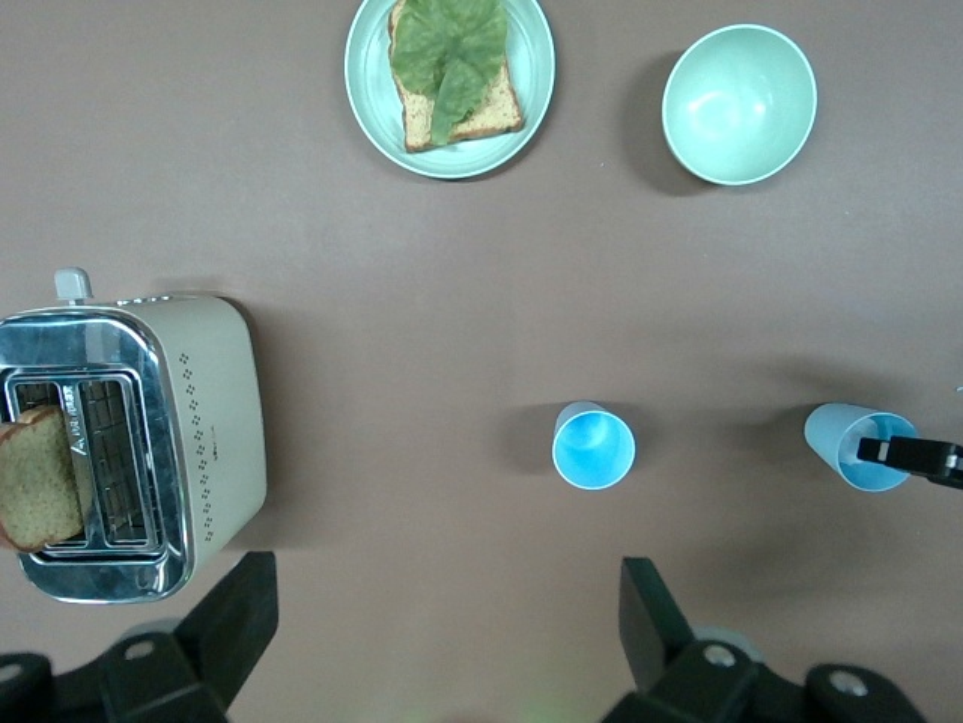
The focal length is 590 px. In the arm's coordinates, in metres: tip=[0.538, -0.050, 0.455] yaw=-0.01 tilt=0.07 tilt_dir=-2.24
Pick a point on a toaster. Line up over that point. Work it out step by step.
Toaster: at (152, 377)
Spot straight below the gripper: (495, 365)
Gap right in the picture ≈ -0.263 m
Gap up in the picture ≈ 0.018 m (as if seen from straight overhead; perspective puts the point's pixel below the landing spot)
Picture right, in the arm's axes = (cos(yaw), sin(yaw)) = (cos(-0.01), sin(-0.01)) = (1.000, -0.010)
Picture up, in the arm's axes = (-sin(yaw), cos(yaw)) = (0.010, 1.000)
Move = gap right × picture right + gap up × picture up = -0.263 × (1.000, -0.010) + 0.018 × (0.010, 1.000) = (-0.263, 0.021) m
New position = tip + move = (0.538, -0.050) + (-0.263, 0.021) = (0.275, -0.029) m
Length of the move = √((-0.263)² + 0.021²) = 0.264 m
Lined up to begin with (within 0.02 m)? 0.264 ≥ 0.02, so no
